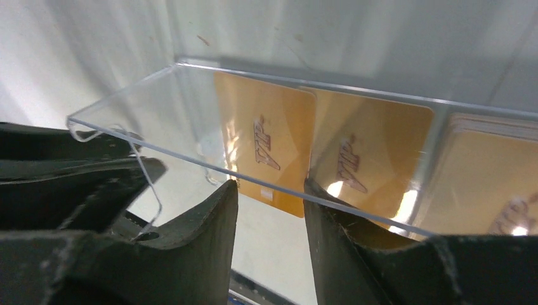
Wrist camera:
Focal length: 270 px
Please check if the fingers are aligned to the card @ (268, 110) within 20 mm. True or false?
false
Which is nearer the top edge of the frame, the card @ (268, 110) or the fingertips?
the card @ (268, 110)
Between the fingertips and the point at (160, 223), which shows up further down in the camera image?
the point at (160, 223)
